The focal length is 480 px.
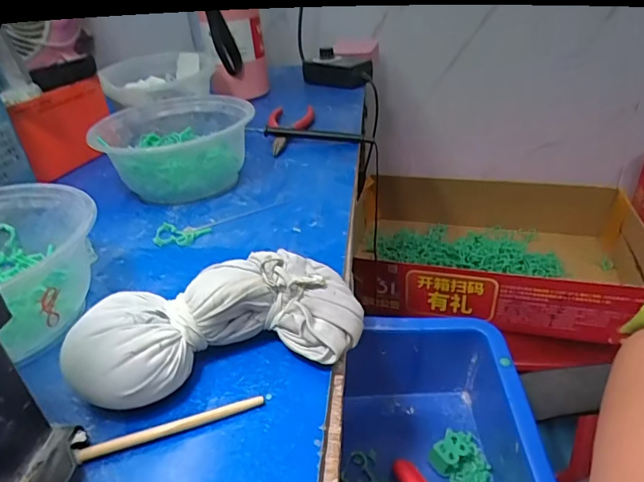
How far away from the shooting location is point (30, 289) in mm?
278

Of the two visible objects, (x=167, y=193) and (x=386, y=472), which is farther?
(x=167, y=193)

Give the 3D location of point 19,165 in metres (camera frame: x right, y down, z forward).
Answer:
(-0.245, -0.061, 0.389)

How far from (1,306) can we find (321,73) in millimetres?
572

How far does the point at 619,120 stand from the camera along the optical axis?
0.834m

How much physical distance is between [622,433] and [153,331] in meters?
0.238

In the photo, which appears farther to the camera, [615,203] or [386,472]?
[615,203]

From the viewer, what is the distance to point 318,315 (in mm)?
240

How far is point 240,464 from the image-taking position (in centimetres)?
19.9

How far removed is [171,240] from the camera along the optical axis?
348 millimetres

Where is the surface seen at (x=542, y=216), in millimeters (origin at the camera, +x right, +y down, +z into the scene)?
(366, -42, 798)

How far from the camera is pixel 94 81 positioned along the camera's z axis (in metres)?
0.482

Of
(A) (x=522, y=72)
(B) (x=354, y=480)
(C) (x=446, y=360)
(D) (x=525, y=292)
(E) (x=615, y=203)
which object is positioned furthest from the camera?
(E) (x=615, y=203)

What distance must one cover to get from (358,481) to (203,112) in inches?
13.61

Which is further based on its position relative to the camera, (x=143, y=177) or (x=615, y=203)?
(x=615, y=203)

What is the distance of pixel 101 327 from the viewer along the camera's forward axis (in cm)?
22.0

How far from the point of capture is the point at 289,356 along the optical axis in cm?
24.5

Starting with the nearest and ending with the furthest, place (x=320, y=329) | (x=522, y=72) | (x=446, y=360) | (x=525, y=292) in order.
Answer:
(x=320, y=329), (x=446, y=360), (x=525, y=292), (x=522, y=72)

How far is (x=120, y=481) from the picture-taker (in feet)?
0.647

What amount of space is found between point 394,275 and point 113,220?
1.210 ft

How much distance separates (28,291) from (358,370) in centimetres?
23.4

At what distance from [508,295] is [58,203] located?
0.510 metres

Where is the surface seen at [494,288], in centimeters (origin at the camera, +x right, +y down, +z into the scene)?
(21.8, 6.0, 60.7)
